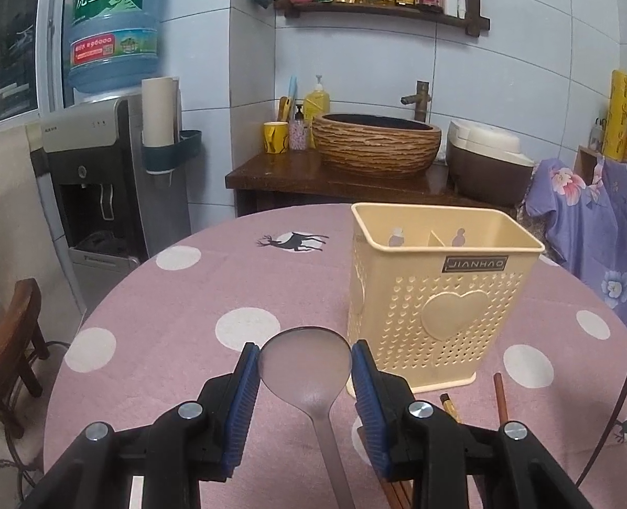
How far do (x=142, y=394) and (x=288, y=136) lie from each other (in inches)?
38.79

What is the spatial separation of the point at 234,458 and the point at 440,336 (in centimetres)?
20.1

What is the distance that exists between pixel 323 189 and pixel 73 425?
0.72 meters

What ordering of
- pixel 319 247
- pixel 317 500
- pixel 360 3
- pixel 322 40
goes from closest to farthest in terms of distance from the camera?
pixel 317 500
pixel 319 247
pixel 360 3
pixel 322 40

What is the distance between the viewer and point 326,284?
412 mm

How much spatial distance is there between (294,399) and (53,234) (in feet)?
3.27

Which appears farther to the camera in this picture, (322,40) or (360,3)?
(322,40)

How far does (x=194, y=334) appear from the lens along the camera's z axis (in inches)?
12.68

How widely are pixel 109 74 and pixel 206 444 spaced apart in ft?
2.82

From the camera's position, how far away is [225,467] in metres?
0.06

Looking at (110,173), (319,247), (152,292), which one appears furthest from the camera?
(110,173)

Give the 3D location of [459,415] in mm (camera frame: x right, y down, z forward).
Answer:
(132, 143, 241)

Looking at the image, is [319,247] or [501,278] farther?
[319,247]

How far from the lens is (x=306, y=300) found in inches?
15.11

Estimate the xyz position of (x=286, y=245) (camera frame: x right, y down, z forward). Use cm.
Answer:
(-4.2, -1.3, 49.8)

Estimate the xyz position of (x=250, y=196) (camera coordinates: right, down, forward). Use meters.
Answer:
(-0.184, -0.172, 0.922)

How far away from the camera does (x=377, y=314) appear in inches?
8.29

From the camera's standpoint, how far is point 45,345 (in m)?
0.37

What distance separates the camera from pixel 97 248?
0.78 meters

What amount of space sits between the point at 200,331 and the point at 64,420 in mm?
179

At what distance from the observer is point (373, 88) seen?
1057 millimetres

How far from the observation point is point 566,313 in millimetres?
362

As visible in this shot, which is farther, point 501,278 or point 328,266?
point 328,266
